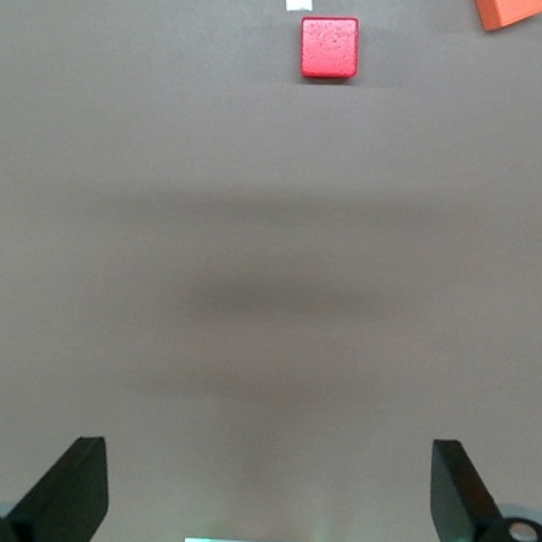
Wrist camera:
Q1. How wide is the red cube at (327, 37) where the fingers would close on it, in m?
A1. Around 0.048m across.

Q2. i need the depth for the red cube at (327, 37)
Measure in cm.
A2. The depth is 47.7cm.

